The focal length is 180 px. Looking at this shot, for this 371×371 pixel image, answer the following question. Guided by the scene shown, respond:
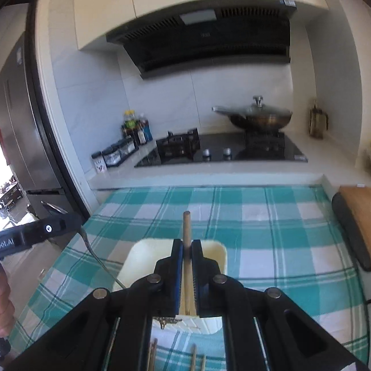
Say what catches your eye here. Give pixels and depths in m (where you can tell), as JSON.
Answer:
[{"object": "black glass hob", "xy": [223, 154]}, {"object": "lidded metal wok", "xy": [256, 117], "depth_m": 0.608}, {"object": "small metal ornament", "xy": [166, 320], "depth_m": 0.183}]

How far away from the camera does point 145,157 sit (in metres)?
0.869

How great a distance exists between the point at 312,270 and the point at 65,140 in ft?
3.229

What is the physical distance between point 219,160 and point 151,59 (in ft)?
2.315

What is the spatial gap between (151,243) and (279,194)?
1.410 ft

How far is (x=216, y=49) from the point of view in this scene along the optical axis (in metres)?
0.701

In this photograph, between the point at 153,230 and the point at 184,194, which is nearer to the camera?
the point at 153,230

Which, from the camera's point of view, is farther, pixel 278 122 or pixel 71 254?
pixel 278 122

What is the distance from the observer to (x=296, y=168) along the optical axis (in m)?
0.530

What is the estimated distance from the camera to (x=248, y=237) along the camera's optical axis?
0.401 metres

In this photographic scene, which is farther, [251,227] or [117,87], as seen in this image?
[117,87]

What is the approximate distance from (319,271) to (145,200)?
590 millimetres

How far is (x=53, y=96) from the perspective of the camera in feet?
1.769

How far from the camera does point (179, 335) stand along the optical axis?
22.6 cm

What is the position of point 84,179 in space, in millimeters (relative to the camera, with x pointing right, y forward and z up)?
(-499, 770, 35)

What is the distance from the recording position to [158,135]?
46.95 inches

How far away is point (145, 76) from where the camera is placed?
899mm

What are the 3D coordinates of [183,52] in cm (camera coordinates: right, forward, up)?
(-1.0, 74.5, 71.9)
